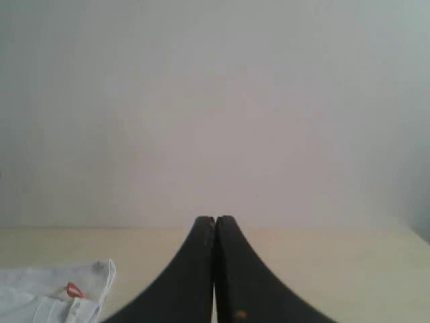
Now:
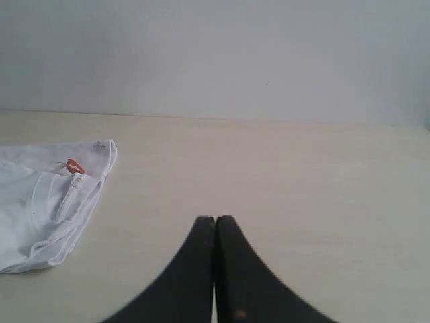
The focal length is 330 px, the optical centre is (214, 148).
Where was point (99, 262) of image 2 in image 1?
out of view
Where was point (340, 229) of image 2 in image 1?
out of view
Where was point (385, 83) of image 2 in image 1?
[367, 193]
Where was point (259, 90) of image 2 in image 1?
[251, 201]
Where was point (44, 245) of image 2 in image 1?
out of view
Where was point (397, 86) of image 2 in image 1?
[378, 195]
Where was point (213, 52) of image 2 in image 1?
[208, 169]
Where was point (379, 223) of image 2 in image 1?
out of view
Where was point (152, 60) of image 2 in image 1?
[152, 178]
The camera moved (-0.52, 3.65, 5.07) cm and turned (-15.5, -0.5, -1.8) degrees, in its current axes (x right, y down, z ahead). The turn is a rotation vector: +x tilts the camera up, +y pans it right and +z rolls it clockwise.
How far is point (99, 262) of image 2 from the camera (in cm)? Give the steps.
Match in image 1: out of view, so can't triangulate
Depth by eye: about 34.8 cm
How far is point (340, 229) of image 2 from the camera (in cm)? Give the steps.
Match in image 1: out of view, so can't triangulate
Depth by eye: about 40.6 cm
